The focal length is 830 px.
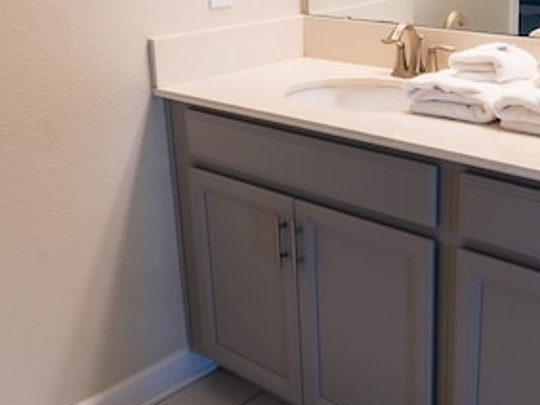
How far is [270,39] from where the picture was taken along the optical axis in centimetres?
225

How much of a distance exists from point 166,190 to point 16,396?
0.60 metres

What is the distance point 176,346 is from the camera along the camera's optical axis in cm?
226

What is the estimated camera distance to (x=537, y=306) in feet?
4.59

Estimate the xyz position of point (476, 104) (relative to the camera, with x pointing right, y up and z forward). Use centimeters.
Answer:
(40, 19, 160)

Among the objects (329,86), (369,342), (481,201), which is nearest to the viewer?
(481,201)

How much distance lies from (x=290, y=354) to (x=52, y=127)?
0.74 metres

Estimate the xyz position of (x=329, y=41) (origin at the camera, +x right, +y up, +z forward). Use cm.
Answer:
(16, 44, 229)

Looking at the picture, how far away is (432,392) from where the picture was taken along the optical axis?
5.39 ft

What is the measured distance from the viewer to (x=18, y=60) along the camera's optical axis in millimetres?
1781

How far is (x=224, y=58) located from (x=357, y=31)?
0.37 metres

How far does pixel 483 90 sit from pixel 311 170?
15.2 inches

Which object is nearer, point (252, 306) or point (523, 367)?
point (523, 367)

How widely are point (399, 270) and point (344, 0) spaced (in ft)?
3.10

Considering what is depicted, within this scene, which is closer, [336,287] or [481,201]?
[481,201]

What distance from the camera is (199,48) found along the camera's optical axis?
6.83ft

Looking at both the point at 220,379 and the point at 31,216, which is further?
the point at 220,379

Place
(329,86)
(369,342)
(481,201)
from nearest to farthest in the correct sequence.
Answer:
(481,201) → (369,342) → (329,86)

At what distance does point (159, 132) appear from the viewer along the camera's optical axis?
6.85 feet

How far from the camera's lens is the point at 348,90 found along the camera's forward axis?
6.86 feet

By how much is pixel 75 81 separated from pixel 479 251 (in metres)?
0.97

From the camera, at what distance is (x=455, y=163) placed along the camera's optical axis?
146 centimetres

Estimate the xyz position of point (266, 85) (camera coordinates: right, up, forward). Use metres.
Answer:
(-0.01, 0.28, 2.03)
